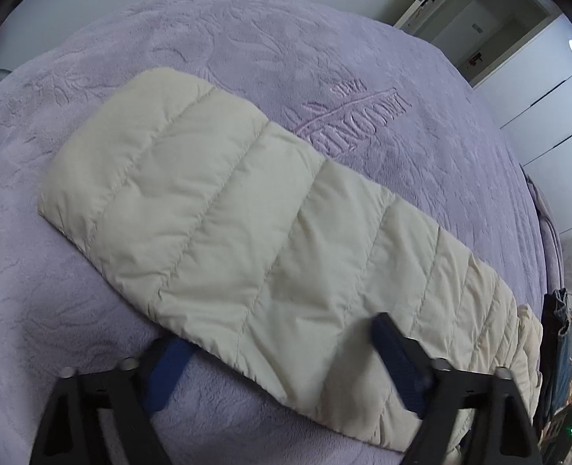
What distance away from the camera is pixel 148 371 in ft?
0.192

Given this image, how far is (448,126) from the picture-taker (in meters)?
0.263

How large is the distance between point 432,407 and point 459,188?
0.232 meters

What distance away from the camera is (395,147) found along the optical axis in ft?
0.544

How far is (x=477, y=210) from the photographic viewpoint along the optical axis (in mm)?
211

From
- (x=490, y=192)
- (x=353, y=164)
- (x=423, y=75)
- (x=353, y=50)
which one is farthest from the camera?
(x=423, y=75)

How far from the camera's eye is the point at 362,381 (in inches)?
3.49

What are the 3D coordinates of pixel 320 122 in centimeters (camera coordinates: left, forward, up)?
(-2.2, 14.2, 7.1)

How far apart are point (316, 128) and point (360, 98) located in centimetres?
6.8

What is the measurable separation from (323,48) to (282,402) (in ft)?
0.855

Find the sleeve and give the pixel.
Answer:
(244, 231)

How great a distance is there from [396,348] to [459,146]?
31.2 cm

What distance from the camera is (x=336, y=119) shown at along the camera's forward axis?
14.7cm

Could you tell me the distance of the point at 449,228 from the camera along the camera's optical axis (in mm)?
165

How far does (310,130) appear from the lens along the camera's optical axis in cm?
13.7

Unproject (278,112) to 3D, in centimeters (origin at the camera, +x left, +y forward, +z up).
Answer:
(0.4, 13.3, 7.2)

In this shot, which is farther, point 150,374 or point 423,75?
point 423,75

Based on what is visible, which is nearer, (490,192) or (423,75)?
(490,192)
